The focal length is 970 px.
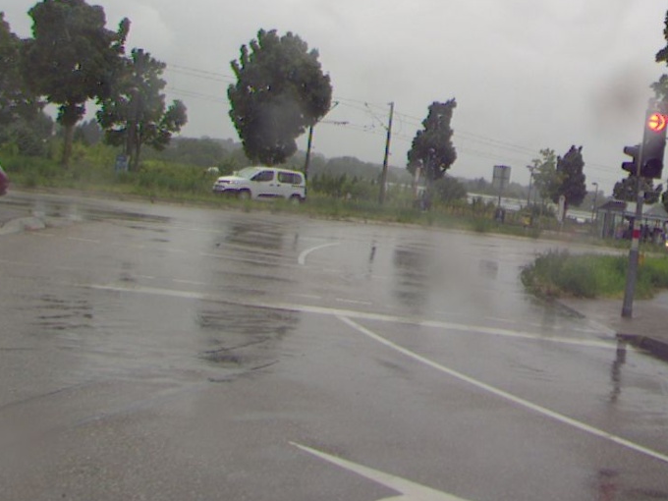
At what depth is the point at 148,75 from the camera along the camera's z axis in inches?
2596

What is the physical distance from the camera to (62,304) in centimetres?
1051

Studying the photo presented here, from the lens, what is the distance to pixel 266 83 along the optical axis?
54256mm

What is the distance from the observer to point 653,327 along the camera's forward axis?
1505cm

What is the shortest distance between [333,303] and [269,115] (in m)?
42.8

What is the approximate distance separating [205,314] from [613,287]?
11.6 metres

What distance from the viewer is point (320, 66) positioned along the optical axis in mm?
55652

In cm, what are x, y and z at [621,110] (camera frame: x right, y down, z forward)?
(497, -234, 1625)

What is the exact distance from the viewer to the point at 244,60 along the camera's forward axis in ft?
183

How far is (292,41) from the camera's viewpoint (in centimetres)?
5439

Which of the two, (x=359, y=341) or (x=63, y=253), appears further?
(x=63, y=253)

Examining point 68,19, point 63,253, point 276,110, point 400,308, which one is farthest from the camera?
point 276,110

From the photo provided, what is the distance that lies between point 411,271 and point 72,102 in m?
33.2

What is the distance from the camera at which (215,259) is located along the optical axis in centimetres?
1720

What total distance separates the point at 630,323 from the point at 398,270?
5.80 m

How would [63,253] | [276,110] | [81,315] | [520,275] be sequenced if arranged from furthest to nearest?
[276,110] → [520,275] → [63,253] → [81,315]

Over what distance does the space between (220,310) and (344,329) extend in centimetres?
136

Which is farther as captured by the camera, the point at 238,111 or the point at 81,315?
the point at 238,111

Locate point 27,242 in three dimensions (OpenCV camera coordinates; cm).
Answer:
(-458, -16, 1628)

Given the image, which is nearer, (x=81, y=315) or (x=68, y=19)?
(x=81, y=315)

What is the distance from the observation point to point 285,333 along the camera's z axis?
33.7 ft

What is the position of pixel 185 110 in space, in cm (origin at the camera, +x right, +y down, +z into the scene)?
(-965, -912, 6813)

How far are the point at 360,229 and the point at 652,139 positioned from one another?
56.3ft
